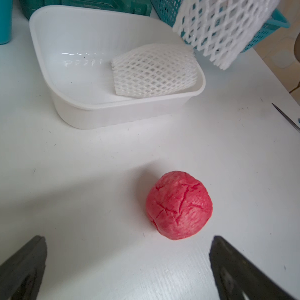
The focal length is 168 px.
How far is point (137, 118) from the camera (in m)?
0.26
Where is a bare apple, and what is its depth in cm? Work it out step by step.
Pixel: (178, 204)
Opposite edges: (158, 231), (198, 180)
Apparent span = √((198 − 158)² + (231 − 180)²) = 65 px
Physical span ≈ 6.9 cm
Distance = focal length × physical span / apparent span = 168 × 6.9 / 65 = 17.8 cm
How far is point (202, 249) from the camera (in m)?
0.22
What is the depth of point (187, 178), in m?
0.19
